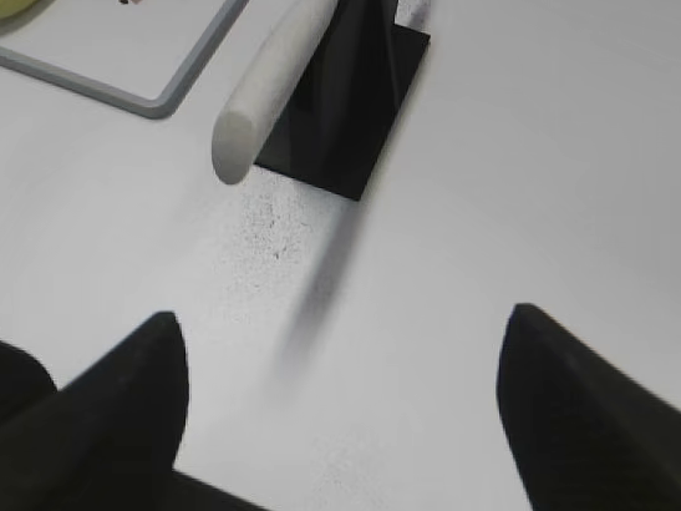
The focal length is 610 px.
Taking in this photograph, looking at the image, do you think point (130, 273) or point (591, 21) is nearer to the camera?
point (130, 273)

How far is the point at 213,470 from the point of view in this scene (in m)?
0.317

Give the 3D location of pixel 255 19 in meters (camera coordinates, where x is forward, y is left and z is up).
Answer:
(0.448, 0.063, 0.174)

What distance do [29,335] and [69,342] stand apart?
2.2 cm

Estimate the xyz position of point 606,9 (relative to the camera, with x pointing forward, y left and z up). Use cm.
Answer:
(46.8, -20.7, 19.1)

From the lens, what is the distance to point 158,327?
108 mm

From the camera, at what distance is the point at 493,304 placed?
1.189 ft

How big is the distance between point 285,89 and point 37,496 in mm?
205

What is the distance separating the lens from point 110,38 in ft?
1.396

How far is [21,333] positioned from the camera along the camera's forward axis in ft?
1.118

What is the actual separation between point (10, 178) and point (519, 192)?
320 millimetres

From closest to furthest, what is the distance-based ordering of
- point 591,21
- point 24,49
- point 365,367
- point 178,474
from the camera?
point 178,474
point 365,367
point 24,49
point 591,21

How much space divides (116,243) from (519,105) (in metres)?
0.283

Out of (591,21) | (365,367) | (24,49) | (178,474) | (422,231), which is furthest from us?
(591,21)

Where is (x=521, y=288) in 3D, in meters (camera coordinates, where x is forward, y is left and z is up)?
(0.367, -0.109, -0.020)

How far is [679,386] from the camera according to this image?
1.140 ft

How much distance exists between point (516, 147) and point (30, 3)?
35.0 cm

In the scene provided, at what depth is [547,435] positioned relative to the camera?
0.100 m

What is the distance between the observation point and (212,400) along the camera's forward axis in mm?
331

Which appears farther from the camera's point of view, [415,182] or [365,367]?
[415,182]

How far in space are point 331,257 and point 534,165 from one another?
0.153m

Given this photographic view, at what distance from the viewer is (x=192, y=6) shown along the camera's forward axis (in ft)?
1.450

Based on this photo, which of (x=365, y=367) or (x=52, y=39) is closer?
(x=365, y=367)
